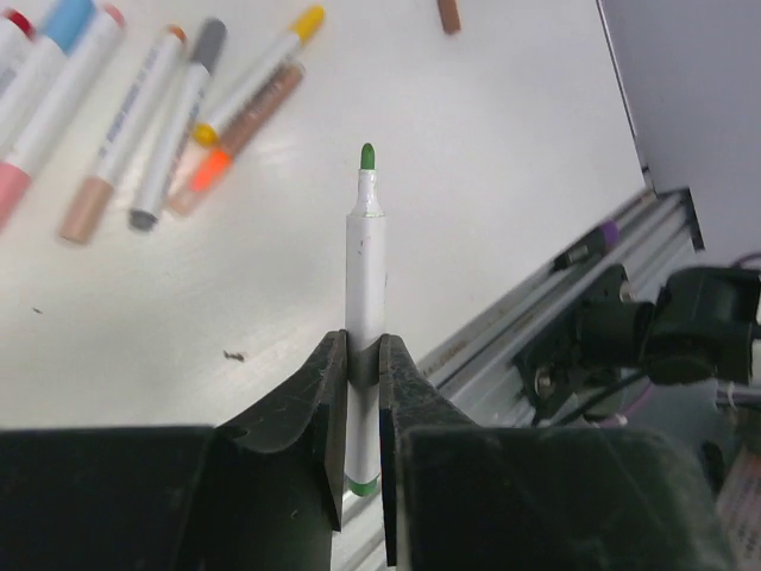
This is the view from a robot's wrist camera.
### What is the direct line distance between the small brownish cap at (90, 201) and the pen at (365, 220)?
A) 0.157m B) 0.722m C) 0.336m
A

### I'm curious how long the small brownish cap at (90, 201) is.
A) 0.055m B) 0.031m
B

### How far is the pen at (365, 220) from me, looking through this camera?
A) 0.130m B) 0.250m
A

